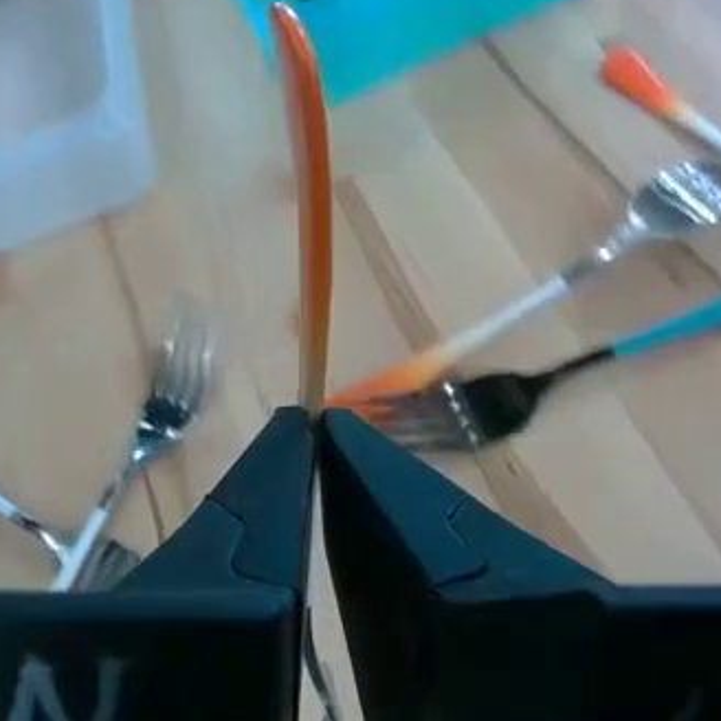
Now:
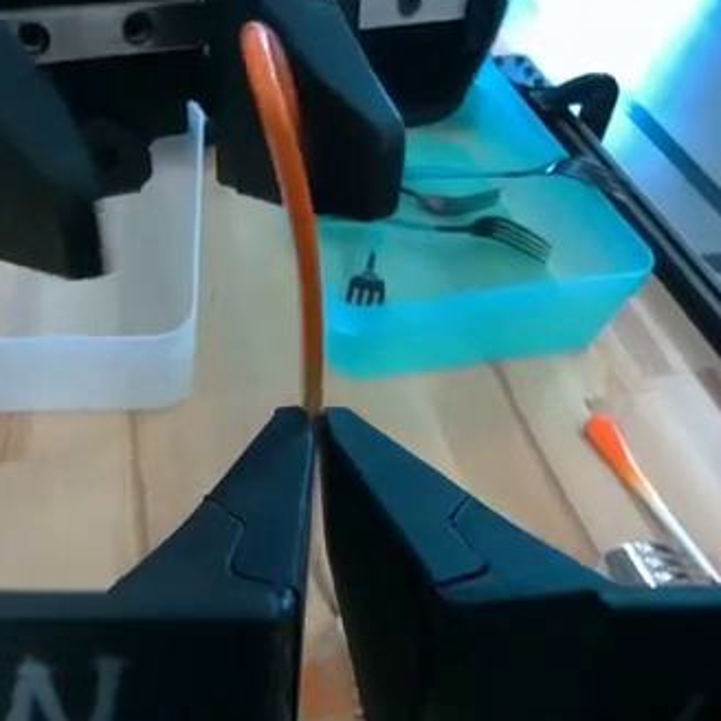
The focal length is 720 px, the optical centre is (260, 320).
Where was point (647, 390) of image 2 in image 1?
[675, 4]
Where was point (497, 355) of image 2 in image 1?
[486, 28]
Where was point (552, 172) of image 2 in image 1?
out of view
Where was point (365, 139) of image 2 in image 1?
moved
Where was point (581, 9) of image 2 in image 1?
out of view
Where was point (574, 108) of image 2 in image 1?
out of view
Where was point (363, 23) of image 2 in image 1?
out of view
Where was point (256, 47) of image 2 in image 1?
out of view
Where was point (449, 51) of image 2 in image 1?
out of view
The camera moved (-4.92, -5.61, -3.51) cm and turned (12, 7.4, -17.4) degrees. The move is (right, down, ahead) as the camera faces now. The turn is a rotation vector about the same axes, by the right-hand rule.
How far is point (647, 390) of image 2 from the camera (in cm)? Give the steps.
Match in image 1: (675, 4)
Lens distortion: small
Without the rotation = (675, 4) rotated by (-12, -7.4, 17.4) degrees = (588, 290)
Disparity in y = 290 - 390 = -100 px
Pixels from centre = 290 - 320 = -30 px
Depth = (focal length × move down - pixels from centre × move ahead) / disparity = (720 × (-5.61) - (-30) × (-3.51)) / (-100) = (-4039.2 - 105.3) / (-100) = -4144.5 / (-100) = 41.4 cm
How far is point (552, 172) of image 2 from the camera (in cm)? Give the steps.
Match in image 1: out of view, so can't triangulate
Depth by eye ≈ 45.8 cm
